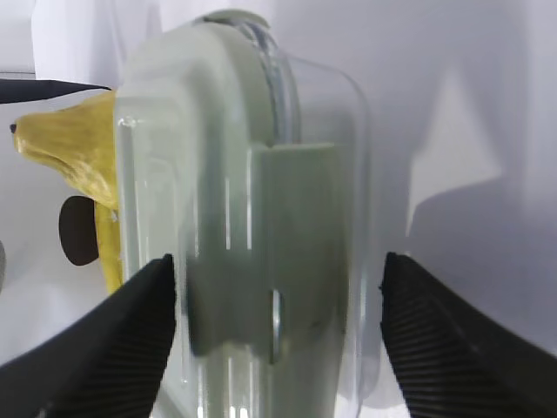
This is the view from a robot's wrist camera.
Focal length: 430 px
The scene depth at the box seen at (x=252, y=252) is 95 mm.
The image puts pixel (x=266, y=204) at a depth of 93 mm.
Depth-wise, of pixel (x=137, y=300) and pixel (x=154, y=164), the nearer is pixel (x=137, y=300).
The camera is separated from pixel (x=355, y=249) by 148 mm.
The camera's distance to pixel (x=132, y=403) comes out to 88 mm.
